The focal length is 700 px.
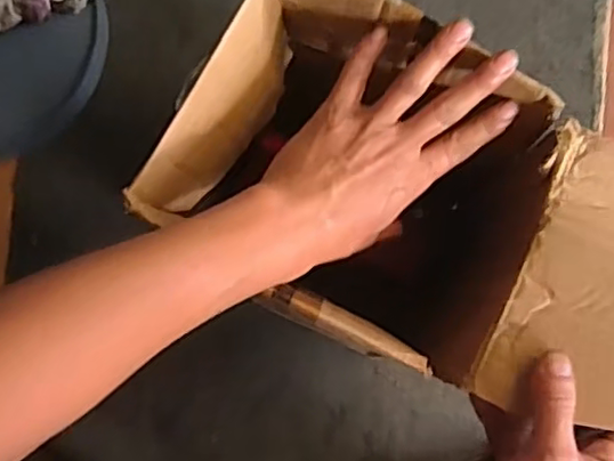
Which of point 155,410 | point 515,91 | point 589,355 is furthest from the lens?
point 155,410

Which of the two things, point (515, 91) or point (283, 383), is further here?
point (283, 383)

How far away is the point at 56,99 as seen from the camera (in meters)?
0.793

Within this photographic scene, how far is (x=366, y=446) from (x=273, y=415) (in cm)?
11.0

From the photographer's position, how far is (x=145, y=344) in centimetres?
34.4

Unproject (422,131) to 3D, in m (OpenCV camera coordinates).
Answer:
(0.074, -0.062, 0.445)

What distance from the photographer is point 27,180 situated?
2.631 feet

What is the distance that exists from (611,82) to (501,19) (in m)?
0.152

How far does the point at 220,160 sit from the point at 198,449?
387mm

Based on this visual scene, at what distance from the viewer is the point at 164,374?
2.497ft

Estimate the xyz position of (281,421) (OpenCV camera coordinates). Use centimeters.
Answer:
(-2.8, 21.3, 77.3)

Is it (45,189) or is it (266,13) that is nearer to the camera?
(266,13)

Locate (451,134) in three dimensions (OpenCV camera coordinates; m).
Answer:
(0.095, -0.063, 0.460)

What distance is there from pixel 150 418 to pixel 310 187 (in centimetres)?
44.0

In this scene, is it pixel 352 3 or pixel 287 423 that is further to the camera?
pixel 287 423

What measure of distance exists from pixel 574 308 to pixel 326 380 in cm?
40.6

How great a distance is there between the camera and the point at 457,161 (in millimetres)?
464

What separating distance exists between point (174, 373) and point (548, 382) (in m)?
0.468

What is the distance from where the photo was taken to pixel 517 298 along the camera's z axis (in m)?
0.427

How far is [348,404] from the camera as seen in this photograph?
779mm

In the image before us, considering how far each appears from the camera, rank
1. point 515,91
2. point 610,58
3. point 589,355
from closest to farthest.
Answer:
point 589,355 < point 515,91 < point 610,58

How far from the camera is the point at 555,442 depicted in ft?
1.252

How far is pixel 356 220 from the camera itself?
1.419 feet
